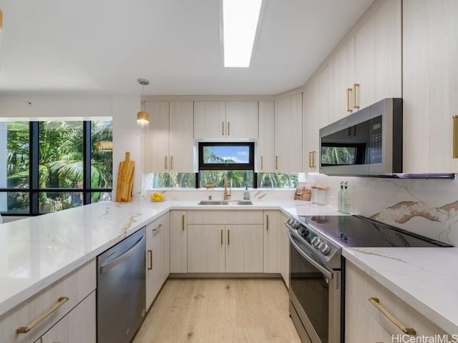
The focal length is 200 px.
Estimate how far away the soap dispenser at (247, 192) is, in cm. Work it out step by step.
Edges: (246, 185), (246, 200)
Physical size: about 21.2 cm
Apparent size = 200 - 185 = 15 px
Distance from the camera = focal length * physical size / apparent size = 200 * 21.2 / 15 = 282.7 cm
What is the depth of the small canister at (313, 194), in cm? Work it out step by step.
Edges: (314, 185), (313, 203)
Physical size: about 23.3 cm
Apparent size = sqrt((314 - 313)^2 + (203 - 185)^2) = 18 px
Distance from the camera = focal length * physical size / apparent size = 200 * 23.3 / 18 = 258.9 cm
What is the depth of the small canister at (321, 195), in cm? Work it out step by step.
Edges: (321, 186), (321, 205)
Physical size: about 23.3 cm
Apparent size = 205 - 186 = 19 px
Distance from the camera = focal length * physical size / apparent size = 200 * 23.3 / 19 = 245.3 cm
